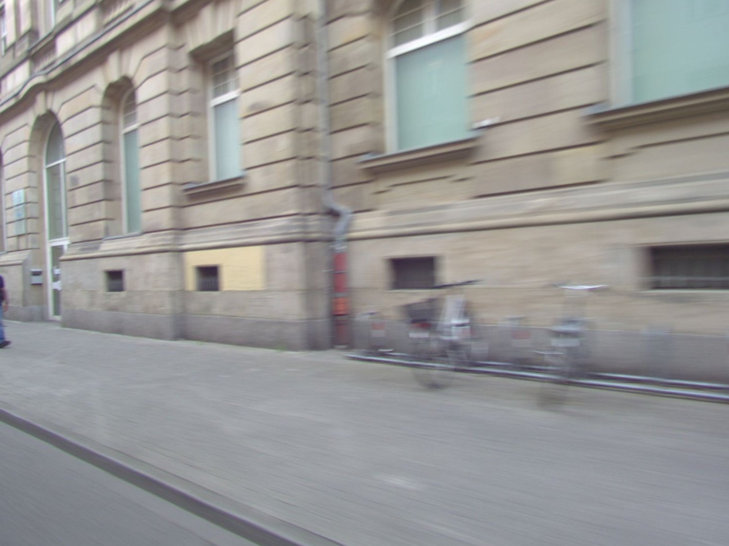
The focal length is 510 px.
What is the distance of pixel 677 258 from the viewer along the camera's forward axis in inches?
240

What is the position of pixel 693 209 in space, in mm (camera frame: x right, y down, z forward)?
(3427, -646, 5705)

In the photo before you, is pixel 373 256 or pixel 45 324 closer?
pixel 373 256

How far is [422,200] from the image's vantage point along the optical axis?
784cm

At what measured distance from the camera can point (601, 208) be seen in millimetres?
6204

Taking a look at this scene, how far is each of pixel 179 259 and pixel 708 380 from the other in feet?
27.9

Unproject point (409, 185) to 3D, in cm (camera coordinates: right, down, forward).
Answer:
(69, -131, 798)

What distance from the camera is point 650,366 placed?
588 centimetres

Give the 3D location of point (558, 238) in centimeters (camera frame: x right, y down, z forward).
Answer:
(231, -41, 640)

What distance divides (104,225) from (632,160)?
10.9 m

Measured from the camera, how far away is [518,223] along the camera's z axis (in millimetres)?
6702

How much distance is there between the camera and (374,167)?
8162mm

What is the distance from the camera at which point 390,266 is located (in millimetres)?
7885

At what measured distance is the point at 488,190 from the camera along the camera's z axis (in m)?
7.19

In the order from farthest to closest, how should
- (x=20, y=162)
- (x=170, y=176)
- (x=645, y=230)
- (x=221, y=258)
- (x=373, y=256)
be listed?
(x=20, y=162)
(x=170, y=176)
(x=221, y=258)
(x=373, y=256)
(x=645, y=230)

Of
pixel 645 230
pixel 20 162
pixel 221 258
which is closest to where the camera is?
pixel 645 230

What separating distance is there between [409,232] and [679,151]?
3.30 m

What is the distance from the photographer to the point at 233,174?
10270 millimetres

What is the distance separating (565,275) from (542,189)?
112 centimetres

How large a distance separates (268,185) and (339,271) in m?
2.01

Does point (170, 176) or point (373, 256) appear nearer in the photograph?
point (373, 256)

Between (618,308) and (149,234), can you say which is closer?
(618,308)

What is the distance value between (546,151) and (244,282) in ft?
16.9
